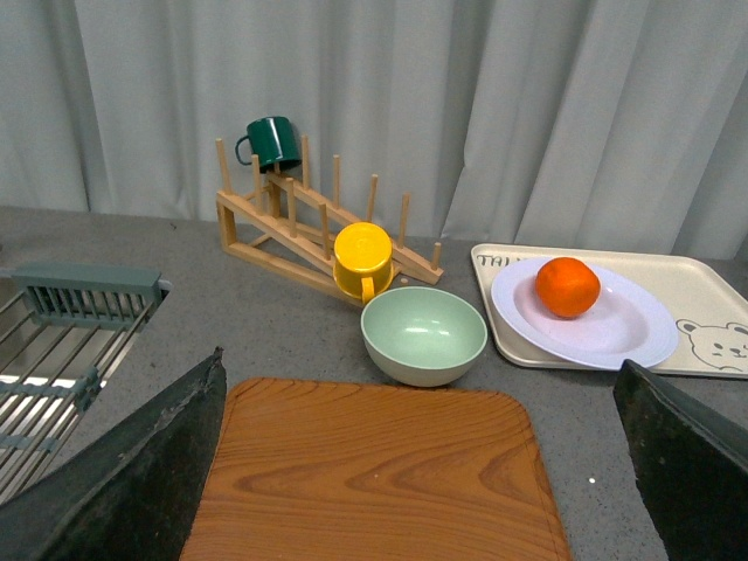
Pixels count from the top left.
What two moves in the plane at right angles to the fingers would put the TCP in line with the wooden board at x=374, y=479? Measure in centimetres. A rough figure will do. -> 1 cm to the left; 27 cm down
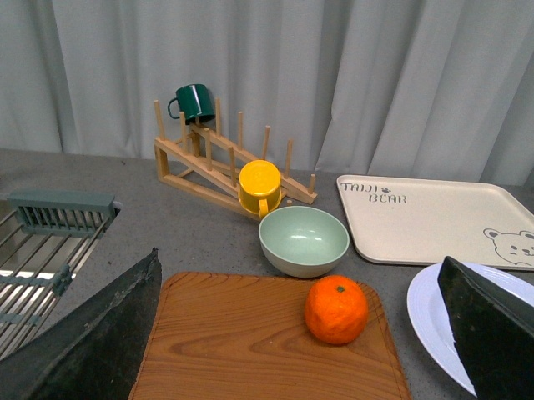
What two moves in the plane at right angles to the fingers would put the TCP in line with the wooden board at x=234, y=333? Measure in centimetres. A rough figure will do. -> 5 cm to the left; 27 cm down
